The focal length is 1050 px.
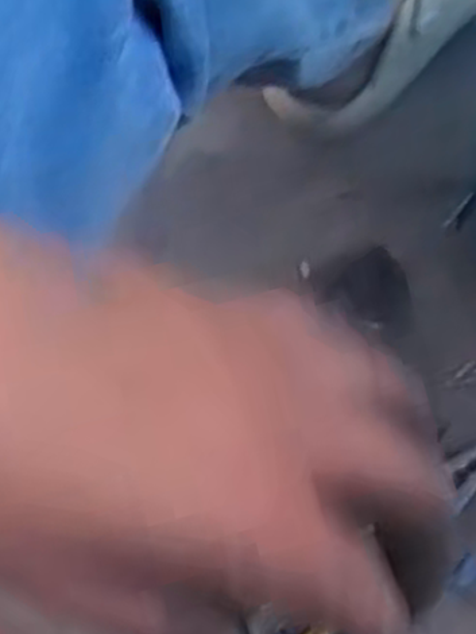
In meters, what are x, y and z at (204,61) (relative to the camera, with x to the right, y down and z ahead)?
(-0.012, -0.091, 0.368)

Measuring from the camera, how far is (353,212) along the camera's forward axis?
742 mm

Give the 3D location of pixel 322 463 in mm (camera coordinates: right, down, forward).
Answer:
(18, 30, 229)

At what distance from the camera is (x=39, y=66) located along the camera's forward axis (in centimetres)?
30.8

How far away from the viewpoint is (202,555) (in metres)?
0.206

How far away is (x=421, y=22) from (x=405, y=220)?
0.143 metres

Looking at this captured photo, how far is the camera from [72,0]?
0.297 metres

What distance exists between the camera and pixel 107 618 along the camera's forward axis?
22.6 cm

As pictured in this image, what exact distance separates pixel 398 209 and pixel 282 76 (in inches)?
7.11

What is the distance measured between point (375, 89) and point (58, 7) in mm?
433

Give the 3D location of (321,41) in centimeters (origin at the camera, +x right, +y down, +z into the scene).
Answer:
(4.7, -15.4, 57.8)

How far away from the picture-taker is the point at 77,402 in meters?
0.213

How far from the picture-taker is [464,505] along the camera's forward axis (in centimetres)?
71.9

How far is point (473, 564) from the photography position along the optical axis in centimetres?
71.8

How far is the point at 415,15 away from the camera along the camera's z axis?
65.9 centimetres
